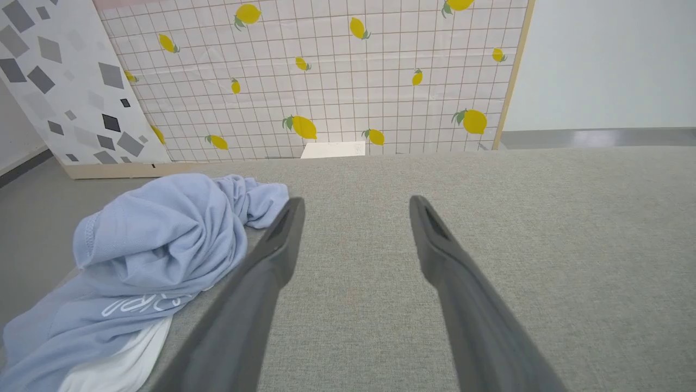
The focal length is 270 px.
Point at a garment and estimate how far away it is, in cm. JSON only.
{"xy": [162, 233], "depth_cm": 20.7}
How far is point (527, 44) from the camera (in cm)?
89.8
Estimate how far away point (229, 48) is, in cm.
80.3
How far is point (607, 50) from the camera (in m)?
0.889
